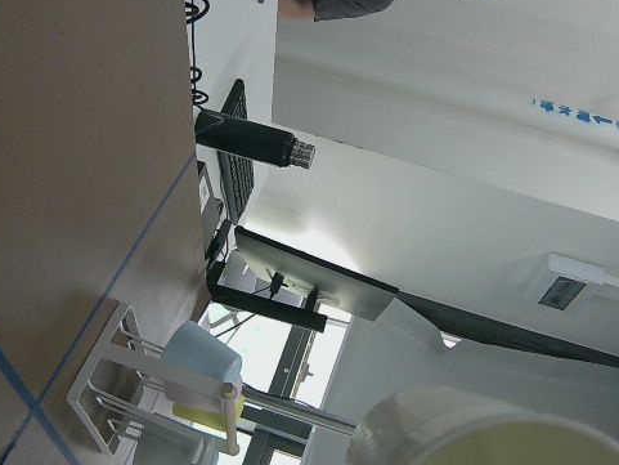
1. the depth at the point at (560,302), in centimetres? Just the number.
273.7
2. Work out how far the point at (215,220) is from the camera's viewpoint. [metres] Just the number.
1.213
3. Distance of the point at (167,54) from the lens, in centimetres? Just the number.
66.4
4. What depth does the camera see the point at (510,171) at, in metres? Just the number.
2.441
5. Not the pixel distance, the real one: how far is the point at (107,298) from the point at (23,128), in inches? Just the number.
11.7
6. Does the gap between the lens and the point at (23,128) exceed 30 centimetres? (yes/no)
Yes.
